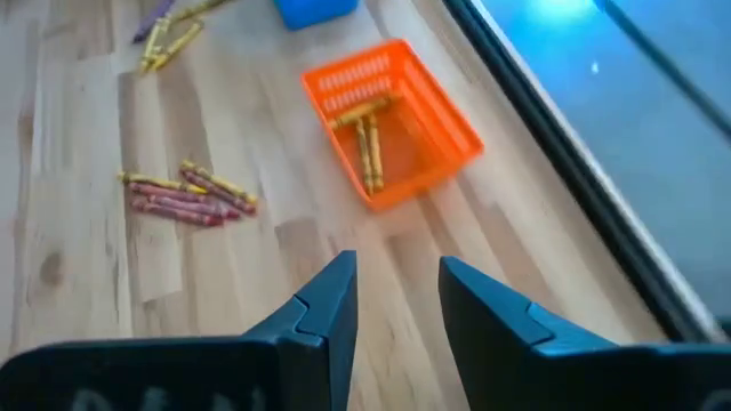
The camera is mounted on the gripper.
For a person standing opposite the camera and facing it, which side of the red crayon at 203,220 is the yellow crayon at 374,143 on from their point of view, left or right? left
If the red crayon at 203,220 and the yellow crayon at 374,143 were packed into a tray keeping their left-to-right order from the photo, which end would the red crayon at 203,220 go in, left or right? left
